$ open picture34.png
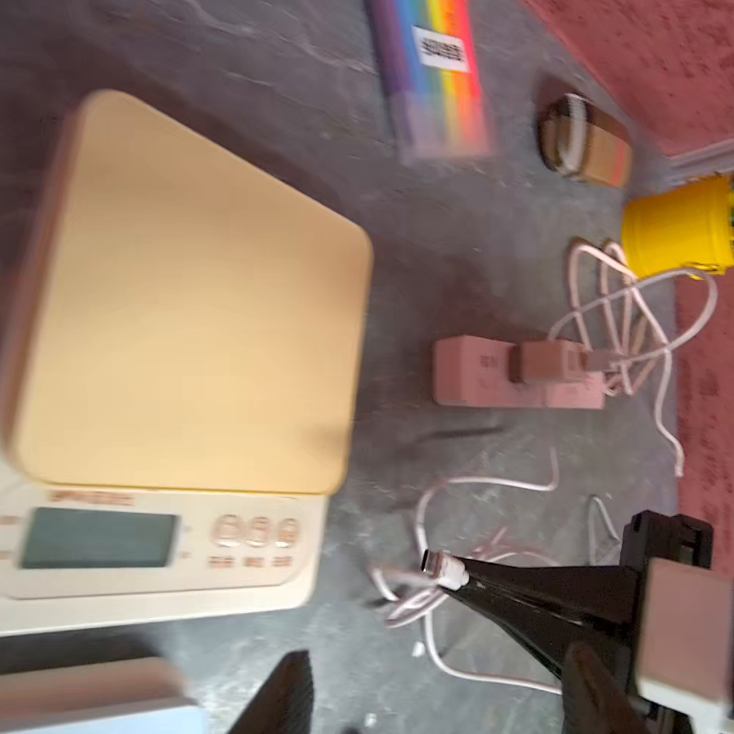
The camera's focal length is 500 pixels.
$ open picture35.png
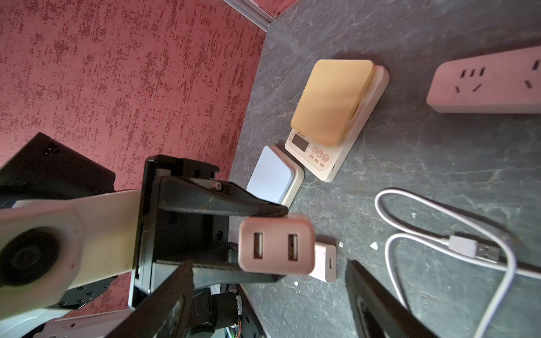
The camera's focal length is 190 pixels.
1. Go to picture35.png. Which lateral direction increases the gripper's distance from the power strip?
left
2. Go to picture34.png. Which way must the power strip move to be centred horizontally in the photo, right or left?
left
